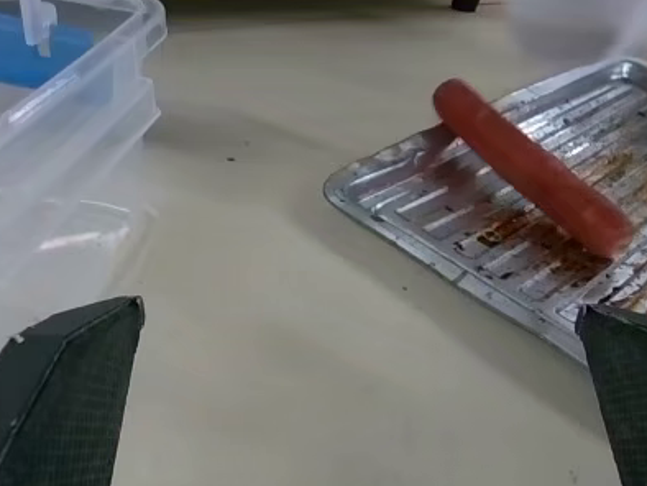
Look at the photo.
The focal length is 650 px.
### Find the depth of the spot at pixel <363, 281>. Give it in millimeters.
I'd say 201 millimeters.

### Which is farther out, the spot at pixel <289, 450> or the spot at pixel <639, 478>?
The spot at pixel <289, 450> is farther.

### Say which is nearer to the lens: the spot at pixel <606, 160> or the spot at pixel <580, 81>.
That's the spot at pixel <606, 160>.

